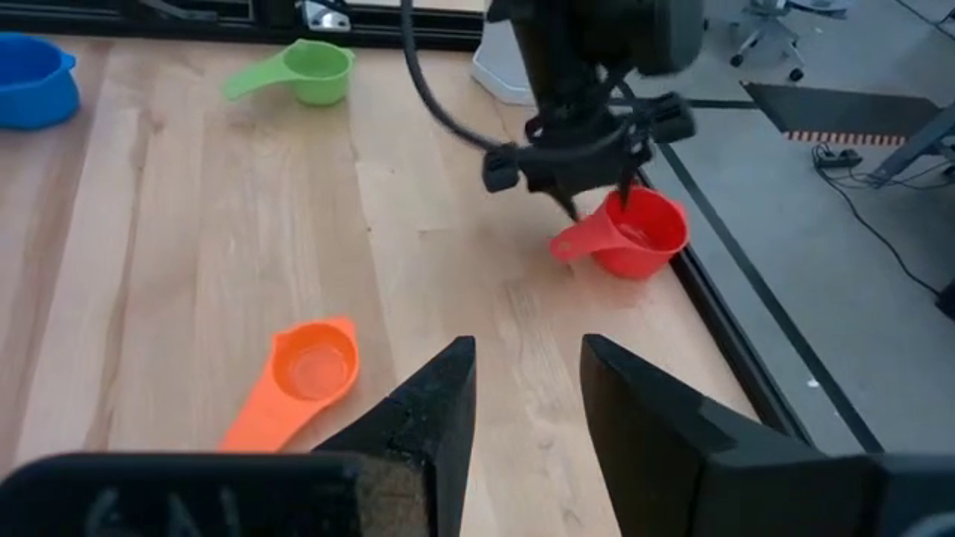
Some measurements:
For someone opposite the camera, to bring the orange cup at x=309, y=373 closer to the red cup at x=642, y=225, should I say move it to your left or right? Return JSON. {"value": "left"}
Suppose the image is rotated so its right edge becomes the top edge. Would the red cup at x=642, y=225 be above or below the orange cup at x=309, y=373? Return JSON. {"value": "above"}
